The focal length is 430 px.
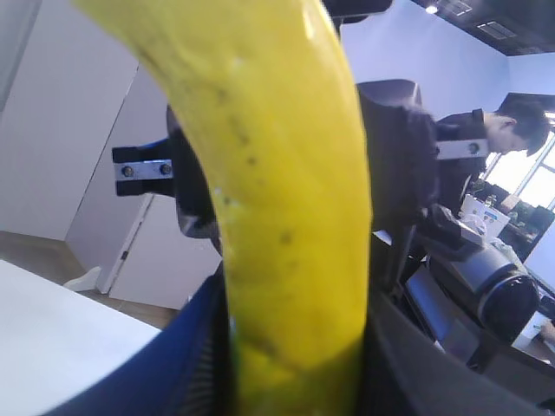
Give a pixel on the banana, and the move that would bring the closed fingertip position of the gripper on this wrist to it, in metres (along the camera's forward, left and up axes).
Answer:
(286, 217), offset (-0.040, 0.001, 0.027)

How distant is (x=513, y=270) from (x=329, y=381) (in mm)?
334

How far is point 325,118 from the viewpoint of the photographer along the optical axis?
0.077m

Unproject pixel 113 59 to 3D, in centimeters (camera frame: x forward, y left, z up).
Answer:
(175.7, 67.6, 55.0)

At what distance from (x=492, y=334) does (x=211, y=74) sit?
0.404 meters

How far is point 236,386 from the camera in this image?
9.2 cm

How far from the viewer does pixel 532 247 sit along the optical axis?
10.721 ft

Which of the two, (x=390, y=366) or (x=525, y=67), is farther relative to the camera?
(x=525, y=67)

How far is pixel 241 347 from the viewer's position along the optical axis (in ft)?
0.296

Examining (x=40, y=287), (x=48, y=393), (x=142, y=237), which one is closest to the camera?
(x=48, y=393)

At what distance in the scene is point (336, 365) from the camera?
90 mm

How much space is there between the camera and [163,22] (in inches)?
2.80

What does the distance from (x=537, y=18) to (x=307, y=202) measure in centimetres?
373.5

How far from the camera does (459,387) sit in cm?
6.8

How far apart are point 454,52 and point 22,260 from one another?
3026 mm

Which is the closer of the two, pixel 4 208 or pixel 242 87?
pixel 242 87

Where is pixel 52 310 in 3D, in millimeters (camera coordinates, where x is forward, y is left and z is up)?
(715, 375, -195)

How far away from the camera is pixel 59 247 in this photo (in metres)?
1.957
